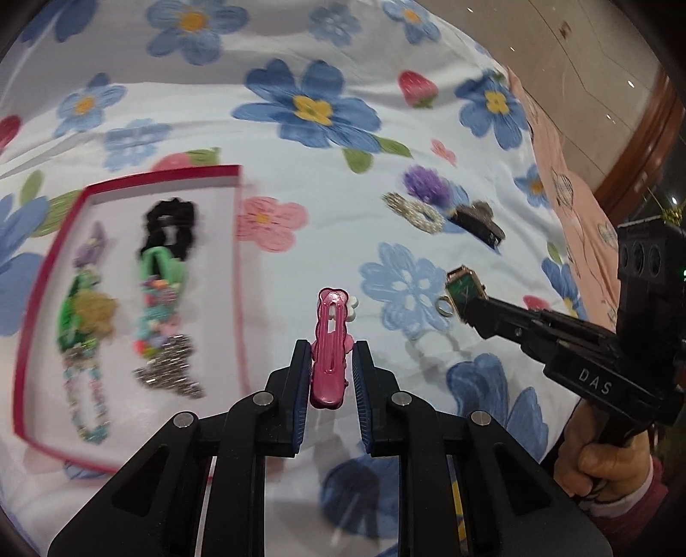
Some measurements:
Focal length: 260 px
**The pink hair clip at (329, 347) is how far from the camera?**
12.1 centimetres

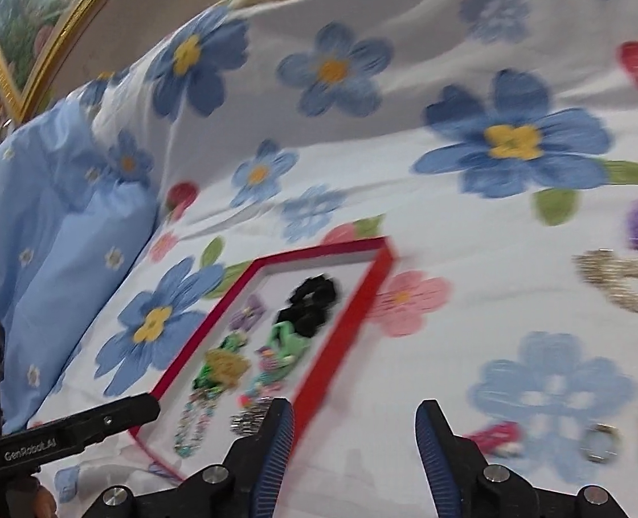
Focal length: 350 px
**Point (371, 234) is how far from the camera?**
40.2 centimetres

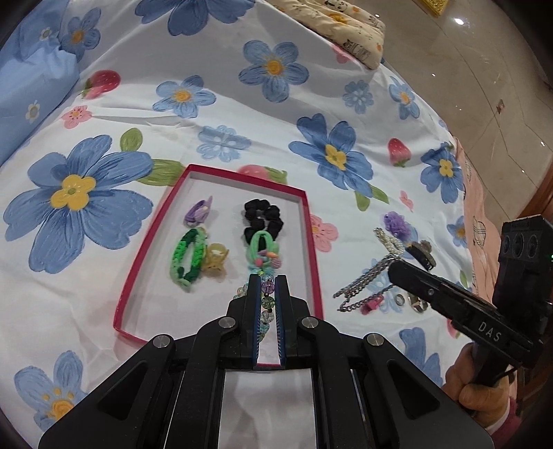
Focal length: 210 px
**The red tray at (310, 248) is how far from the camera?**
29.6 centimetres

